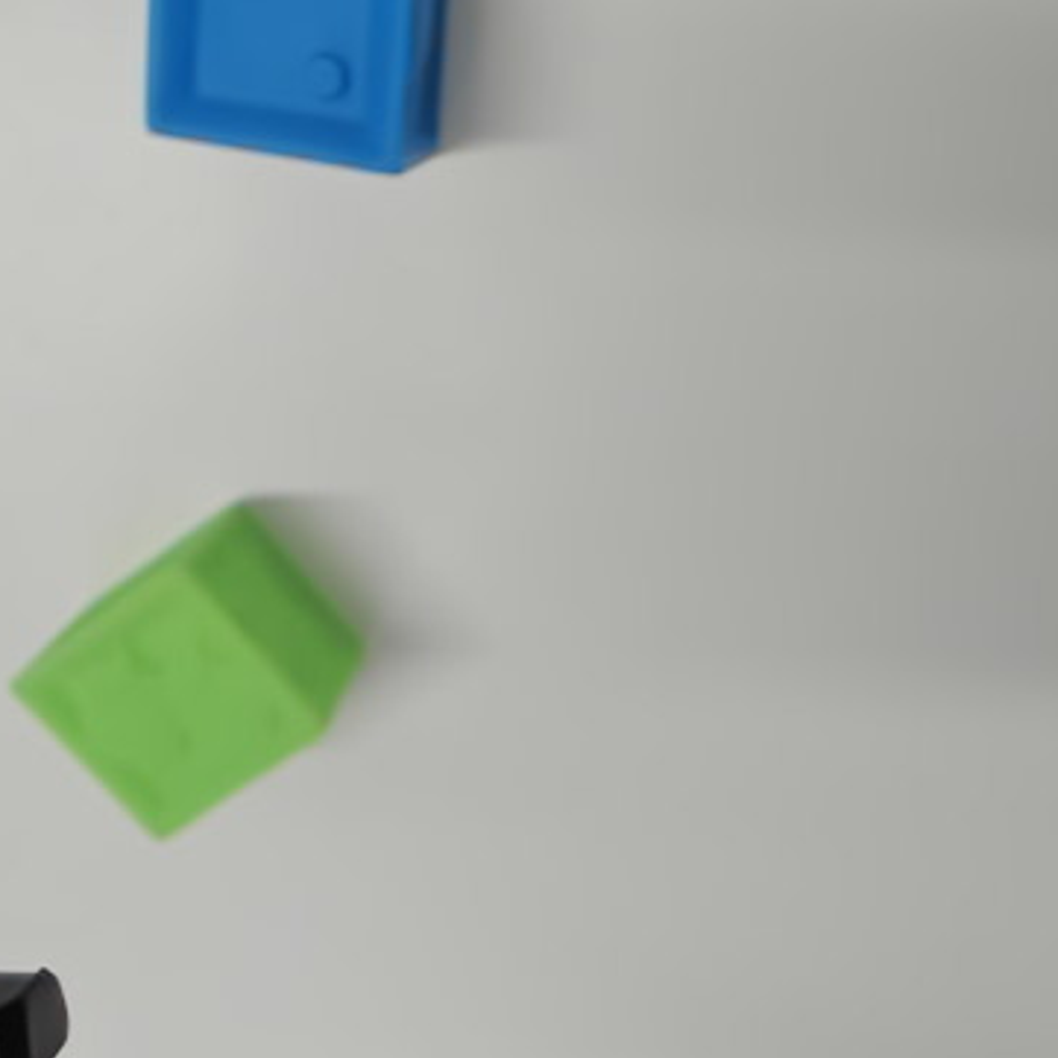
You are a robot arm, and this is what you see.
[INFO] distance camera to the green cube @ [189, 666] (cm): 35.8
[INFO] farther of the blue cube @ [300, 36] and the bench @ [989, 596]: bench
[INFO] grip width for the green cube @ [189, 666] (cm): 7.4
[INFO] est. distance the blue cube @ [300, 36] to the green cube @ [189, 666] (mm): 146
